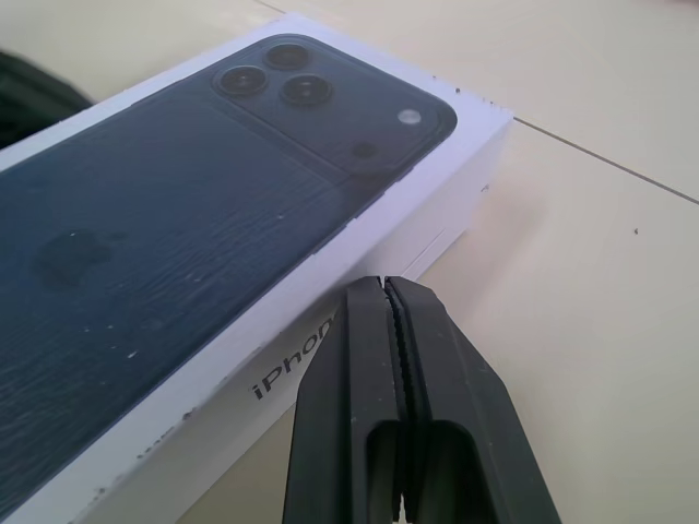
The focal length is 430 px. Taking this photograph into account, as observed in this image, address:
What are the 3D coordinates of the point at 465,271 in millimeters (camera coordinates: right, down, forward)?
(43, 3, 153)

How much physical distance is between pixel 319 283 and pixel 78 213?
64mm

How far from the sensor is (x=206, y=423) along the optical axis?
0.083m

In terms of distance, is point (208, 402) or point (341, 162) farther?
point (341, 162)

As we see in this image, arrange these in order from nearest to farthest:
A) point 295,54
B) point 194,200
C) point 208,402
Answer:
point 208,402
point 194,200
point 295,54

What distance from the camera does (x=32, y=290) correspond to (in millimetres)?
92

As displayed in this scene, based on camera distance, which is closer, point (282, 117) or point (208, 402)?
point (208, 402)

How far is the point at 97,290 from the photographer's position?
0.092 metres

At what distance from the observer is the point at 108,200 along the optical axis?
0.107m

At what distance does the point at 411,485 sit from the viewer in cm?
6.4

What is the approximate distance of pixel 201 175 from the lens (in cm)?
11.2

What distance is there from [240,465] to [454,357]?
73 mm

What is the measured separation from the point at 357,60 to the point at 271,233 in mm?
77

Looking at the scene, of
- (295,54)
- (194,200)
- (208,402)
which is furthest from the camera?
(295,54)

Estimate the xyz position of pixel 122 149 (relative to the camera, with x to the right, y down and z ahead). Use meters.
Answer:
(-0.061, -0.031, 0.118)

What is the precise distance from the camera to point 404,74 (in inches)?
5.41

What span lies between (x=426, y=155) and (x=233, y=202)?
51 mm

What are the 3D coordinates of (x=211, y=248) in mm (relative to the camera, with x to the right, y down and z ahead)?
(-30, -3, 97)

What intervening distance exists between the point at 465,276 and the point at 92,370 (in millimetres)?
116

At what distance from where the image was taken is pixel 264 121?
124 mm

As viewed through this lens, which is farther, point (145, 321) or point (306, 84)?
point (306, 84)

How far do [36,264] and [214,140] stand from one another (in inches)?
2.10

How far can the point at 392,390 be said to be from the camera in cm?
6.2
